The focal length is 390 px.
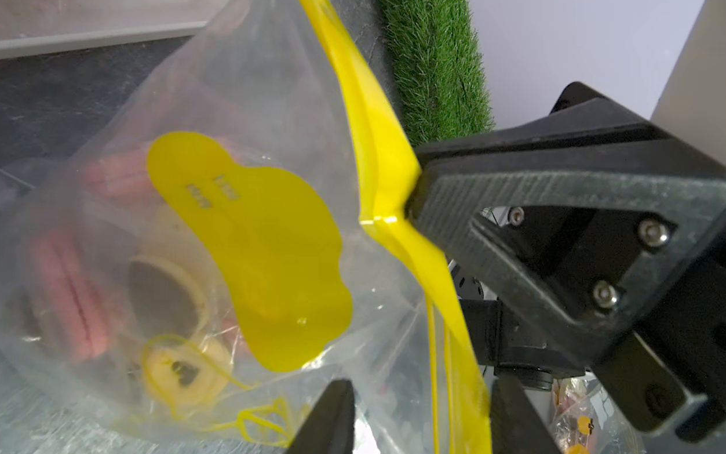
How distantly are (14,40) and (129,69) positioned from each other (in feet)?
0.177

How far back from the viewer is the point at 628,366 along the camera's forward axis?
100 mm

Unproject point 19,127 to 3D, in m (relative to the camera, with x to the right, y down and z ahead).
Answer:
(-0.146, -0.042, 0.187)

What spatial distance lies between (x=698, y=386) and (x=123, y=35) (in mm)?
256

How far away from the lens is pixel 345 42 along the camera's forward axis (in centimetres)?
7.3

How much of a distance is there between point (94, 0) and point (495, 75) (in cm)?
52.9

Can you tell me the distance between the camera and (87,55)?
0.204 meters

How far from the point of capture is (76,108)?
0.661ft

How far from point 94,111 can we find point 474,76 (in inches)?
14.57

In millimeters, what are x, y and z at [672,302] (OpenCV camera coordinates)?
(81, 19, 95)

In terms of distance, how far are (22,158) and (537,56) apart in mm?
575

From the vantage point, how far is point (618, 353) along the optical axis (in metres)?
0.102

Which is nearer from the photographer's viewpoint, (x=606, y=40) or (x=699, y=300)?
(x=699, y=300)

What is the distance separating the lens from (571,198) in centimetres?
8.0

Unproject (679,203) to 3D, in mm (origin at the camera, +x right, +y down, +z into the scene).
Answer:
(71, -5, 79)

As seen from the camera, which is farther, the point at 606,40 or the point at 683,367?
the point at 606,40

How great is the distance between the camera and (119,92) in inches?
8.45

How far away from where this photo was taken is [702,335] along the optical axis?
0.294ft

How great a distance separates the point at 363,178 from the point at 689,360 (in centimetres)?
9.3

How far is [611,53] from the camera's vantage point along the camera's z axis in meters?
0.481
